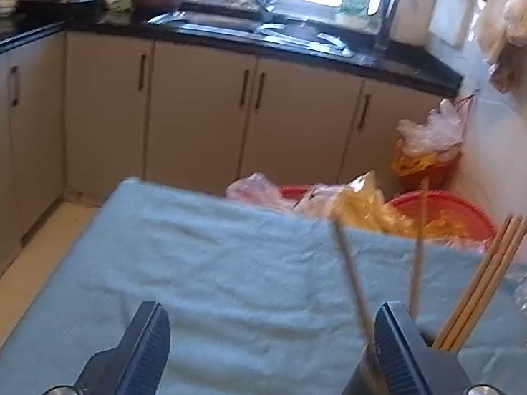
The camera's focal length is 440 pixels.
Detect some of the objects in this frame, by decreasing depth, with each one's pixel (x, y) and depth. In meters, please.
1. stainless steel sink: [302, 36]; 1.568 m
2. white plastic bag: [443, 129]; 1.272 m
3. white plastic bag: [255, 189]; 1.017 m

